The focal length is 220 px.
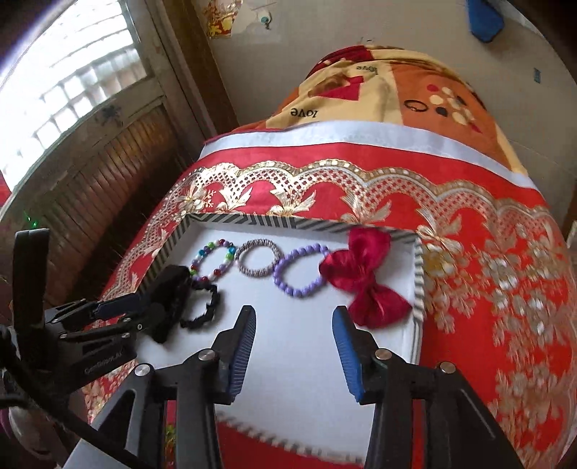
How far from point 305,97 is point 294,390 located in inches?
19.72

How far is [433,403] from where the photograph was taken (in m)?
0.050

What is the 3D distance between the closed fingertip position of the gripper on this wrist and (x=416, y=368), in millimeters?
78

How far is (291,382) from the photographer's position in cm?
18.5

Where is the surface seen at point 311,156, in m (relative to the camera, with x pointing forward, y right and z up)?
(0.329, 0.034, 0.158)

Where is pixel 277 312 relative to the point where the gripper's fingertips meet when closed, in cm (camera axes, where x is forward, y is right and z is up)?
(10.2, -1.5, -2.4)

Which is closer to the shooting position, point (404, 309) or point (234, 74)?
point (404, 309)

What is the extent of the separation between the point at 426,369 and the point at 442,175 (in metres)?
0.301

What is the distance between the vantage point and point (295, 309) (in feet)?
0.752

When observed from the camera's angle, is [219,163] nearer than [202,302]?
No

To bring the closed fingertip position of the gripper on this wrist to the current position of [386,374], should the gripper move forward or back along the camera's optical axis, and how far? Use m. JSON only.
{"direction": "back", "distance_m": 0.064}

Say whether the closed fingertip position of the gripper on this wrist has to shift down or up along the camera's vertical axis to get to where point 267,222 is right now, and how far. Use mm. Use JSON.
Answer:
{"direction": "up", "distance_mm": 79}

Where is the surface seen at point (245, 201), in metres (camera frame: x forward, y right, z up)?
(0.350, -0.074, 0.088)

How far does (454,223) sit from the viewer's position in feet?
0.785

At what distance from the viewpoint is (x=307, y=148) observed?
34.0 cm

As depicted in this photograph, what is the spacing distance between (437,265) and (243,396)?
25.5 centimetres

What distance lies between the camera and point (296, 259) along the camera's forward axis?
0.869 ft

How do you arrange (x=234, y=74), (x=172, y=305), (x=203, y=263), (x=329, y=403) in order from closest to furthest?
(x=329, y=403) → (x=172, y=305) → (x=203, y=263) → (x=234, y=74)

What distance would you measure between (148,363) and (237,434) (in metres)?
0.149

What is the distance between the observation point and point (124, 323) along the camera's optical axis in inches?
5.39

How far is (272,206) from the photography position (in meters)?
0.331

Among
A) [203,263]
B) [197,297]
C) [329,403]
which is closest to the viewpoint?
[329,403]

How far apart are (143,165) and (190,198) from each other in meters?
0.250

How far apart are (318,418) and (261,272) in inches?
6.79

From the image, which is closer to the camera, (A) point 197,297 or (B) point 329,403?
(B) point 329,403

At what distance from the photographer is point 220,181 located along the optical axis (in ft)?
1.260

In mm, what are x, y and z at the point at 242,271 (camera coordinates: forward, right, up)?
(270, -59, -19)
